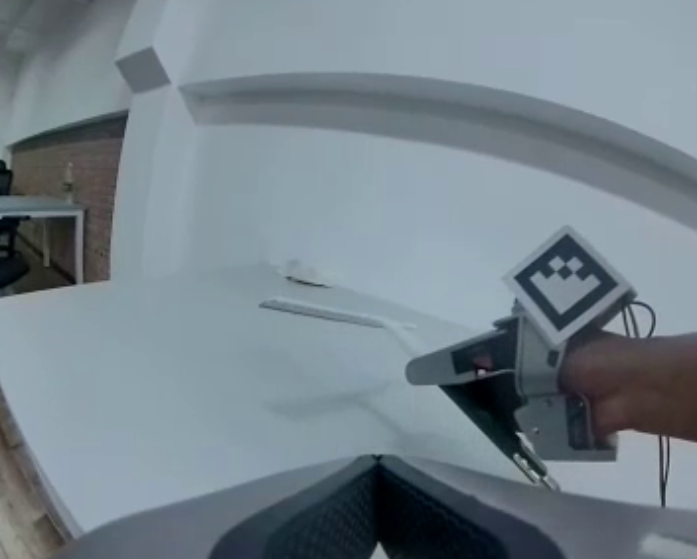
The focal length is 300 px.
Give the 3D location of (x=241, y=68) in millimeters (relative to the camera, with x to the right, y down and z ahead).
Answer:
(-444, -866, 1103)

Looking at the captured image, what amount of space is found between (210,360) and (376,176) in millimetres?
857

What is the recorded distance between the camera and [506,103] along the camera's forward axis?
2.635 ft

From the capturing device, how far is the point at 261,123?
126.8cm

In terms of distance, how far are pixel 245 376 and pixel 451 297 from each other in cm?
76.1

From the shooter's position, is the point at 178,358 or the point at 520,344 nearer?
the point at 520,344

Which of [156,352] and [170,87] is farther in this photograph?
[170,87]

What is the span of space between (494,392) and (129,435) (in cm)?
36.7

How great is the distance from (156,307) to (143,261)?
1.009 meters

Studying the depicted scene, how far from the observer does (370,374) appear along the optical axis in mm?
520

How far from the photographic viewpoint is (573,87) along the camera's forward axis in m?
0.658

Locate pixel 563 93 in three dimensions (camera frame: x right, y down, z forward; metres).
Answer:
(0.587, -0.549, 0.671)

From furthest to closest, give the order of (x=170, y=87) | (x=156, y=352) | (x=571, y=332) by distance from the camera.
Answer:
(x=170, y=87) > (x=156, y=352) > (x=571, y=332)

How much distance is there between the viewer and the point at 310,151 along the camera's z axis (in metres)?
1.177

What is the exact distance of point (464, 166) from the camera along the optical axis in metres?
0.945

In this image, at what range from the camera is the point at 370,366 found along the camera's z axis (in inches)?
21.62

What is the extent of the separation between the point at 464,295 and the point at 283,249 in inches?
29.39

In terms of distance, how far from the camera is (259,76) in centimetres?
107.7

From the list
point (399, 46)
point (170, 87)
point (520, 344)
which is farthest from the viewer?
point (170, 87)

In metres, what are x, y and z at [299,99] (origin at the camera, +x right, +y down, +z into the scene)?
(-0.214, -0.750, 1.185)

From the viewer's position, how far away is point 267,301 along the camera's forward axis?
2.608 feet

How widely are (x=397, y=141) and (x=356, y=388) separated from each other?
2.929 feet

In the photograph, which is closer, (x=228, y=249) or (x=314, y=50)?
(x=314, y=50)
